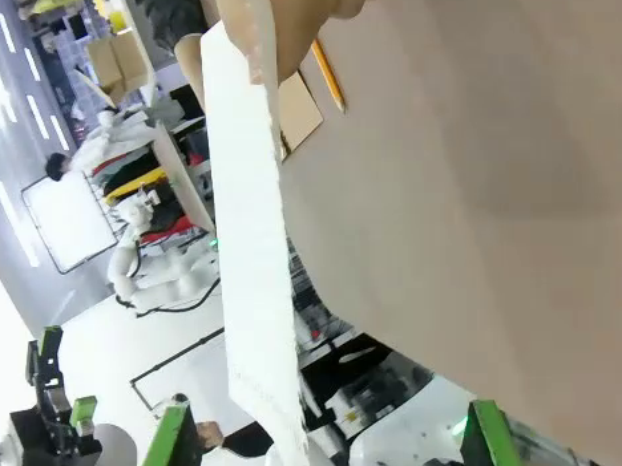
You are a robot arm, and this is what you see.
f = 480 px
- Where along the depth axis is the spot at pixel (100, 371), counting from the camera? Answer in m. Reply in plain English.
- Its depth is about 3.65 meters.
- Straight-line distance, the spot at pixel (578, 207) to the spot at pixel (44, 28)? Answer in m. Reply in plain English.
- 6.12 meters
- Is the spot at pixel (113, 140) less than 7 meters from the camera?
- Yes.
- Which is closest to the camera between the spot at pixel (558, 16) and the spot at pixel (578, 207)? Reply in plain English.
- The spot at pixel (558, 16) is the nearer one.
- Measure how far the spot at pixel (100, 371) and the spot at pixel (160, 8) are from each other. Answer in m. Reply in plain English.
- I'd say 3.67 meters.
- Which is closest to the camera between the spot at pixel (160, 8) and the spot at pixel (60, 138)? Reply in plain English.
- The spot at pixel (160, 8) sits closer.
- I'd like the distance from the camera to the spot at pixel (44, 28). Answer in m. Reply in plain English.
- Depth: 4.76 meters.
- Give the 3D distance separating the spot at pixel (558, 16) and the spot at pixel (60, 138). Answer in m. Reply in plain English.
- They're about 5.71 meters apart.
